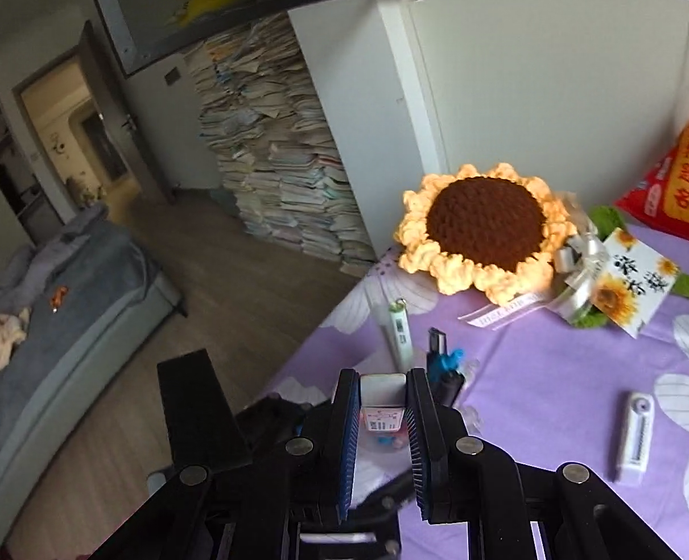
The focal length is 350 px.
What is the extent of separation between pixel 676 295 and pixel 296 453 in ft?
1.290

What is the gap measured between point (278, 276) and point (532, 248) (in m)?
1.222

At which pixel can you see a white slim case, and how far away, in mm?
[635, 435], 174 mm

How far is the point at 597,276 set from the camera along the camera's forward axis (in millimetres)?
254

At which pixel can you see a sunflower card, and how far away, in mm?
[627, 287], 253 mm

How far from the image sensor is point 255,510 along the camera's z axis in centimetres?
5.7

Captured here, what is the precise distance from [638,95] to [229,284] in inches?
61.82

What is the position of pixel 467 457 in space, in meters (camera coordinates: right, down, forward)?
(0.028, 0.041, 0.070)

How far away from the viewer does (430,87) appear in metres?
0.612

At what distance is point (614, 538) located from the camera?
4.0 cm

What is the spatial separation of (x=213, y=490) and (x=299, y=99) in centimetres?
99.1

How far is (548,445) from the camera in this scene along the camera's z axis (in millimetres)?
215

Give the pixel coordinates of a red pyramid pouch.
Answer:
(687,190)

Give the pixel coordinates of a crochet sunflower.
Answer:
(485,230)

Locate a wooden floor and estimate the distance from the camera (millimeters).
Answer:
[203, 275], 1690 millimeters

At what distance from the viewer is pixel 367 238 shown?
1.109 meters

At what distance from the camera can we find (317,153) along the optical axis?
102.2 centimetres

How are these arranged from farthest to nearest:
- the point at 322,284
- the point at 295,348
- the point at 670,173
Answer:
the point at 322,284, the point at 295,348, the point at 670,173

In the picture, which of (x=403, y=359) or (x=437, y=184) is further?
(x=437, y=184)

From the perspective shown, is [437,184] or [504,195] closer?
[504,195]

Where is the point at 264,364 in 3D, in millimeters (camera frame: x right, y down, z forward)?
(-268, 275, 1113)

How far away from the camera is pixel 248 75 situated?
0.961 metres
